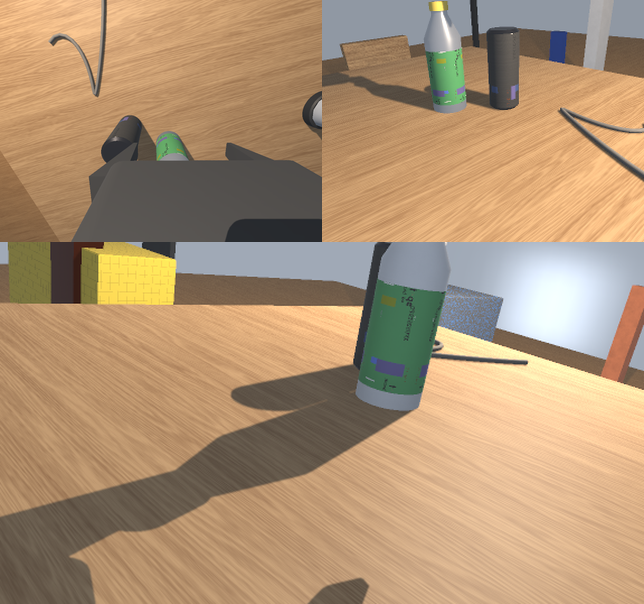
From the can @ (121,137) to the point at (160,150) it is 9.4cm.
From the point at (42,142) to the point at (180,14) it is 41.3cm.
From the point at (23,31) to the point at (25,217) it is 152.7cm.
